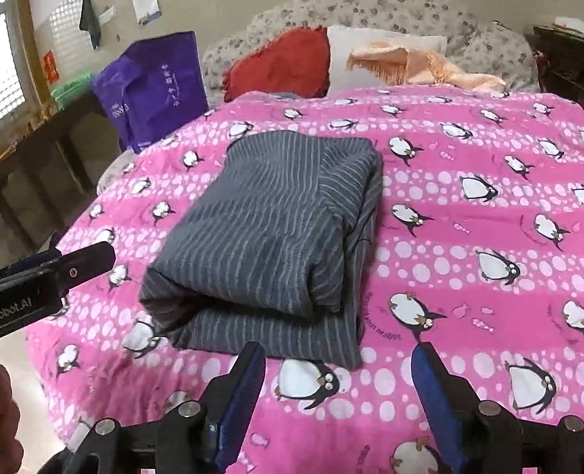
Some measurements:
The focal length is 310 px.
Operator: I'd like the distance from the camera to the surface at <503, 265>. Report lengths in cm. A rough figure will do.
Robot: 27 centimeters
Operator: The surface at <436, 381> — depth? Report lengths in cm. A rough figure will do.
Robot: 8 centimeters
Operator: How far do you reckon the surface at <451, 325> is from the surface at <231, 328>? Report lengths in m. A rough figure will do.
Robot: 0.19 meters
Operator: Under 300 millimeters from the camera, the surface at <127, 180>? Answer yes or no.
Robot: No
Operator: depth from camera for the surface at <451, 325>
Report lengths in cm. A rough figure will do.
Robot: 23 centimeters
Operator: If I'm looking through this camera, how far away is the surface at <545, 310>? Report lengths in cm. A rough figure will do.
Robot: 22 centimeters
